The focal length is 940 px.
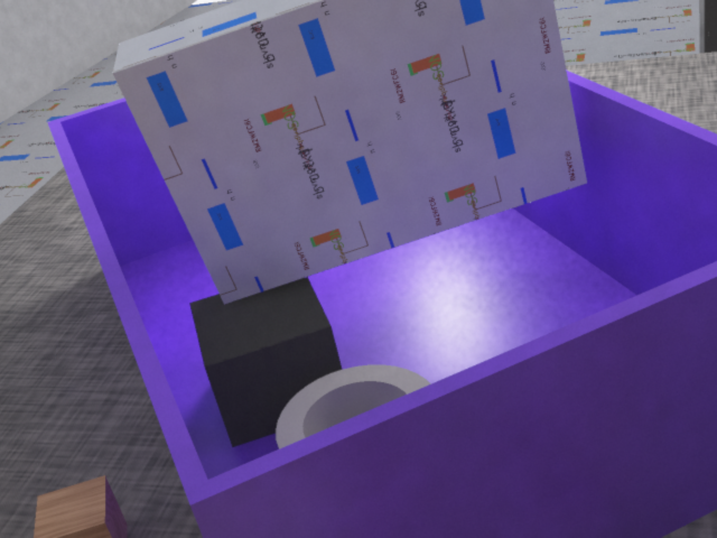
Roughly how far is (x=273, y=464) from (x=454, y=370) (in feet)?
1.065

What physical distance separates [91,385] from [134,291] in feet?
0.471

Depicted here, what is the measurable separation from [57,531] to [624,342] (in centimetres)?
37.4

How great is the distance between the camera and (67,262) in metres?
1.033

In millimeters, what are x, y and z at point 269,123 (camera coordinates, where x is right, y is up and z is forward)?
(-62, 101, 657)

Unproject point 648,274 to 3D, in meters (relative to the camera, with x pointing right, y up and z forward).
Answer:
(0.229, -0.004, 0.745)

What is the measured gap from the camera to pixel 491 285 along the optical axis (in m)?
0.827

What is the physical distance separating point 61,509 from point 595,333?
37.0 centimetres

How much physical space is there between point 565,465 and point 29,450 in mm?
456

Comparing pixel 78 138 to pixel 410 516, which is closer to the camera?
pixel 410 516

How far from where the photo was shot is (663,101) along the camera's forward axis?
3.571 ft

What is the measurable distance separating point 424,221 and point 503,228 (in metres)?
0.209

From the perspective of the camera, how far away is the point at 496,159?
0.698m

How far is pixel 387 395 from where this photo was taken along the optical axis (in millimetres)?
667

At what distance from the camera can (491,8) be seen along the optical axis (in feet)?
2.080

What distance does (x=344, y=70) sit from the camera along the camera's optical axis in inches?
25.33

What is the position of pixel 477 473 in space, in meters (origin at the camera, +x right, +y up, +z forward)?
(0.061, -0.105, 0.481)

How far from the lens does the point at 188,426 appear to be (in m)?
0.740

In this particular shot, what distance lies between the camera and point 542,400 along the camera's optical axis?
0.477 m
